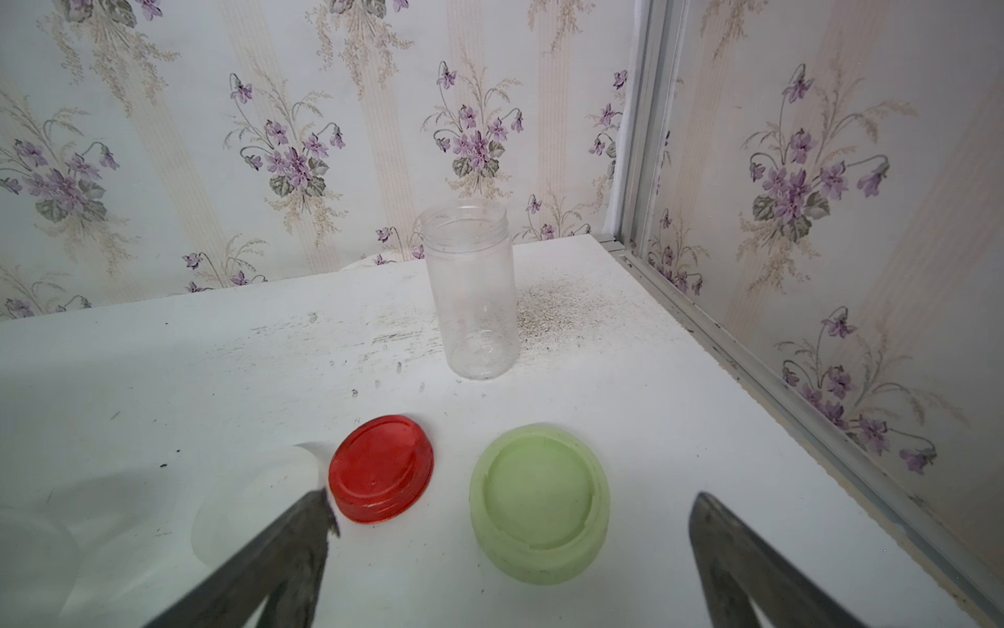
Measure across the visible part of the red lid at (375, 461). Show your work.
Real size ≈ 6.2 cm
Edges: (356, 428), (405, 510)
Size in pixels = sqrt((405 - 356)^2 + (510 - 428)^2) = 96 px
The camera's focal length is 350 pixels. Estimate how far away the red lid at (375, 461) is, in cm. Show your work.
Distance from the camera = focal length * real size / size in pixels = 350 * 6.2 / 96 = 22.6 cm
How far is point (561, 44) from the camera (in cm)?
43.2
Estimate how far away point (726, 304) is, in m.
0.402
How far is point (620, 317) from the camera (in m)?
0.350
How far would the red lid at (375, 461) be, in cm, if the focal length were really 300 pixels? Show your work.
Distance from the camera = focal length * real size / size in pixels = 300 * 6.2 / 96 = 19.4 cm
